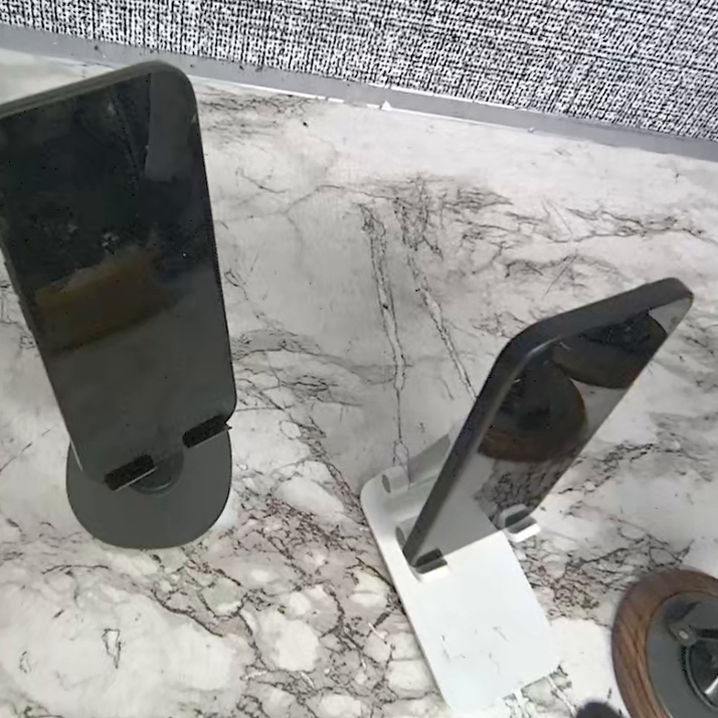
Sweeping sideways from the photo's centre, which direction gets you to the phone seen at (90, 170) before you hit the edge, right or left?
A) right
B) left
B

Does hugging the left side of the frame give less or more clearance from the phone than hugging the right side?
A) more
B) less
B

